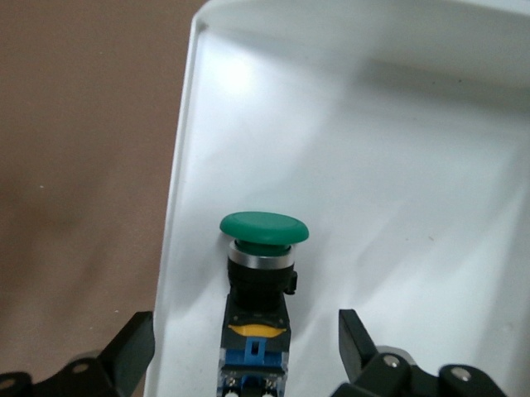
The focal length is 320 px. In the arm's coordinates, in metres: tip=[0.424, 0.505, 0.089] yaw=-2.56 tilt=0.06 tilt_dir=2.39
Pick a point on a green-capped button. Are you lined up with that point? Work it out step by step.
Green-capped button: at (258, 280)
Spot straight below the gripper: (246, 303)
Error right in the image ≈ 0.006 m
Error up in the image ≈ 0.011 m
Image right, in the arm's axes = (cos(yaw), sin(yaw)) = (cos(-2.56), sin(-2.56)) = (-0.836, -0.549)
Image up, in the arm's axes = (-sin(yaw), cos(yaw)) = (0.549, -0.836)
Move = error right × image right + error up × image up = 0.006 × (-0.836, -0.549) + 0.011 × (0.549, -0.836) = (0.001, -0.012) m
New position = tip + move = (0.424, 0.505) + (0.001, -0.012) = (0.425, 0.493) m
Length of the move = √(0.001² + (-0.012)²) = 0.012 m
Lined up (within 0.02 m)? 0.012 < 0.02, so yes
